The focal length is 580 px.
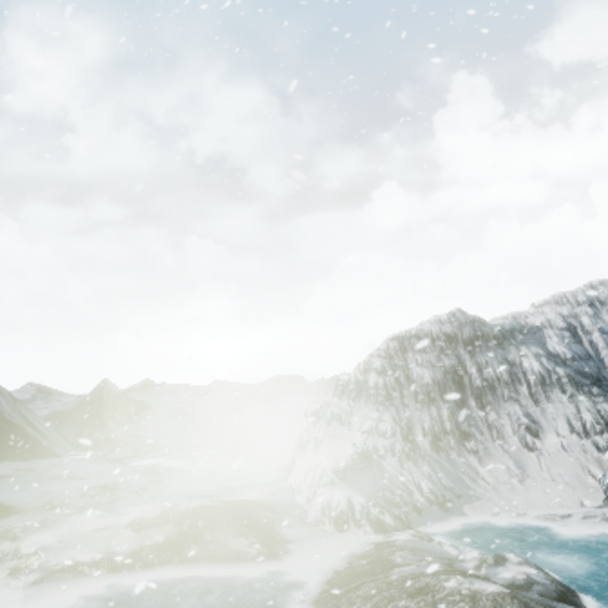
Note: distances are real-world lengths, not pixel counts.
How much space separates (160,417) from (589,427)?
2957 cm

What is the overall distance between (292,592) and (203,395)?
57659 mm

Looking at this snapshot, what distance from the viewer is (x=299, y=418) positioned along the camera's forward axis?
3982cm

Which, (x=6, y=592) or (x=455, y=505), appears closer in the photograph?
(x=6, y=592)

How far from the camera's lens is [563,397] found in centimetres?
1787

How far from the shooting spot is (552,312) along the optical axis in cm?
2191

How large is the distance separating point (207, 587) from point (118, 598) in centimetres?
165

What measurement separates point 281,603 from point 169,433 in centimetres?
3034

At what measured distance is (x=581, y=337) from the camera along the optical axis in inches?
818

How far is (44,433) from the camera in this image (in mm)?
30290

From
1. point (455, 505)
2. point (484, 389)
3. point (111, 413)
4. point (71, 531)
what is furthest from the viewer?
point (111, 413)

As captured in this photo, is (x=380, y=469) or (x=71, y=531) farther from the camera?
(x=380, y=469)

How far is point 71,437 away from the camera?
3711 cm

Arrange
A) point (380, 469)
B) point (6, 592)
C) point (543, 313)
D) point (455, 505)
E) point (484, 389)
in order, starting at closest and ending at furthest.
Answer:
point (6, 592) < point (455, 505) < point (380, 469) < point (484, 389) < point (543, 313)

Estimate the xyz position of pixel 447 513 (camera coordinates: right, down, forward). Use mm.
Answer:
(3345, 5068, 13977)

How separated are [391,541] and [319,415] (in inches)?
283

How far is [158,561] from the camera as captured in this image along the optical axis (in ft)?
35.3

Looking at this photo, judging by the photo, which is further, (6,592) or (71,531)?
(71,531)

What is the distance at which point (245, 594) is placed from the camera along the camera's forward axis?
384 inches

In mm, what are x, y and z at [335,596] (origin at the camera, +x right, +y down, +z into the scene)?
(490, 4609, 8695)

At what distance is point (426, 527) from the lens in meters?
13.1

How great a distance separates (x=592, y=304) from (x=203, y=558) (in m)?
16.5

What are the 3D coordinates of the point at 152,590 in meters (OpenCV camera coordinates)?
(-2.80, 5.37, 9.82)
